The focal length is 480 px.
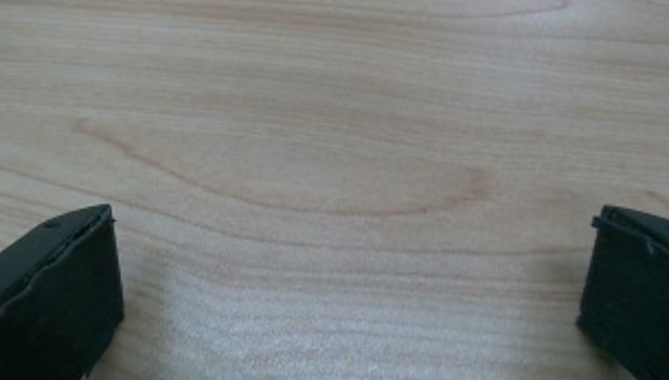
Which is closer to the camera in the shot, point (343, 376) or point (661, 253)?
point (661, 253)

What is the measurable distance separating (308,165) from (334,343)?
4.0cm

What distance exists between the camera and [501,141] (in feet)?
0.38

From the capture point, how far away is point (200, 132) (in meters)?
0.11

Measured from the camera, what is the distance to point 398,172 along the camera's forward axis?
0.11 m

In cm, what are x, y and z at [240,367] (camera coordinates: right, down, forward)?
(-1.8, 3.4, 8.9)

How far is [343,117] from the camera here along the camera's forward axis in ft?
0.38

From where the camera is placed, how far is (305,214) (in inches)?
4.09

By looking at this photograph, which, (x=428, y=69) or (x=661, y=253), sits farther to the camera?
(x=428, y=69)

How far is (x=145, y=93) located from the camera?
117 mm

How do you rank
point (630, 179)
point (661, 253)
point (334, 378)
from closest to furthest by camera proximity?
point (661, 253) < point (334, 378) < point (630, 179)

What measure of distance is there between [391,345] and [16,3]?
13.7 cm

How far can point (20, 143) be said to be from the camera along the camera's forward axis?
0.11 metres

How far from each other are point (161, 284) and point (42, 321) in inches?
1.39

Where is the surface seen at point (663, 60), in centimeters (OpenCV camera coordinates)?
(8.6, -3.4, 12.8)

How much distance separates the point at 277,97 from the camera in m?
0.12

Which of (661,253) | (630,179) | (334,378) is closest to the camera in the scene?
(661,253)

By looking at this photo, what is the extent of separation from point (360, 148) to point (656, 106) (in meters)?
0.07

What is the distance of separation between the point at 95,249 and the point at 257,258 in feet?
0.11

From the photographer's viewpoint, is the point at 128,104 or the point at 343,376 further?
the point at 128,104

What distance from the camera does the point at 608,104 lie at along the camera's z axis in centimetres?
12.1

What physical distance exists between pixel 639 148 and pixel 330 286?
0.08 m

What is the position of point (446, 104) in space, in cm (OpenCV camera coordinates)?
(2.7, -2.1, 11.9)
